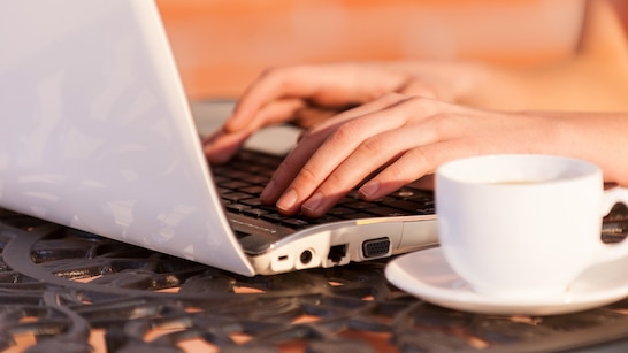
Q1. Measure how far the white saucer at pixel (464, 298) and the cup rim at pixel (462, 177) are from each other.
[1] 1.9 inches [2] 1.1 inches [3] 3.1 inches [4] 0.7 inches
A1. [3]

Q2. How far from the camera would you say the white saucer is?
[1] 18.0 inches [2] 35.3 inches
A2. [2]

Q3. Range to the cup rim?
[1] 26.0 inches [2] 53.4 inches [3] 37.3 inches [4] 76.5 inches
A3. [3]

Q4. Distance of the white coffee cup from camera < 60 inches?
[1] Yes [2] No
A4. [1]

